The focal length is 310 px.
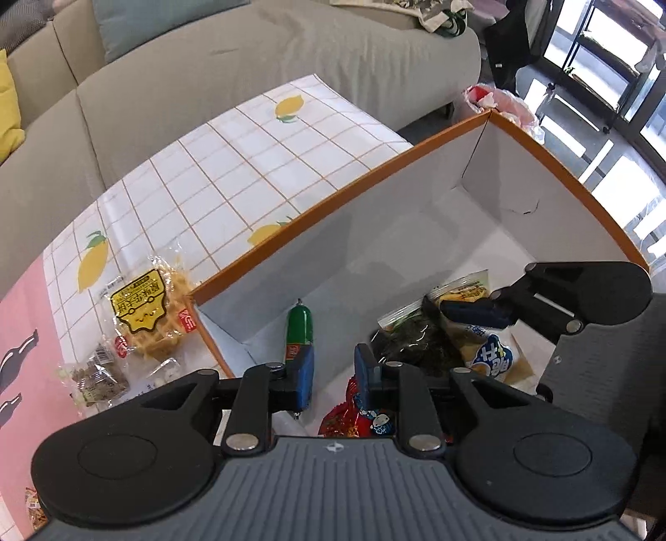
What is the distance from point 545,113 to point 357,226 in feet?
6.730

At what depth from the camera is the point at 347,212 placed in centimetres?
20.2

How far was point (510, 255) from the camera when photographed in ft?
0.964

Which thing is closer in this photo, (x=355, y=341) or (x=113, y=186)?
(x=355, y=341)

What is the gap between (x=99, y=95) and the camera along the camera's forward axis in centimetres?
45.4

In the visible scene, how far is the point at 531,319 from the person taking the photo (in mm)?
135

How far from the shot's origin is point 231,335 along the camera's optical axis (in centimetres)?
22.8

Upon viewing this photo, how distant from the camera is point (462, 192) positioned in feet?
1.064

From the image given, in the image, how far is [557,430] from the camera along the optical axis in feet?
0.175

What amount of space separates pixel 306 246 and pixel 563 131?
203.1 cm

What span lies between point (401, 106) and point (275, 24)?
1.187ft

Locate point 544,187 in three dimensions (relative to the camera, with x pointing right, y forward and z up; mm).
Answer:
(199, 238, 87)

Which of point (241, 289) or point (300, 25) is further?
point (300, 25)

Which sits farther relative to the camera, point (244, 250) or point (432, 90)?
point (432, 90)

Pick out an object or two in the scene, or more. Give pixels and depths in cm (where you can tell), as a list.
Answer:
- lemon-print tablecloth (249, 158): 34.9 cm
- white-blue packet (491, 357): 19.9 cm
- orange-rimmed white box (374, 187): 20.1 cm
- small clear packet (96, 374)
- yellow waffle packet (145, 312): 23.5 cm
- green sausage (299, 328): 24.1 cm

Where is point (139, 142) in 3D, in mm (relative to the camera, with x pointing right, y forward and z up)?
(-306, 381, 214)

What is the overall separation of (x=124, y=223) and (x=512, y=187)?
1.449 feet

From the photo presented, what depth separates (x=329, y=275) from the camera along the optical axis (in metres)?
0.273
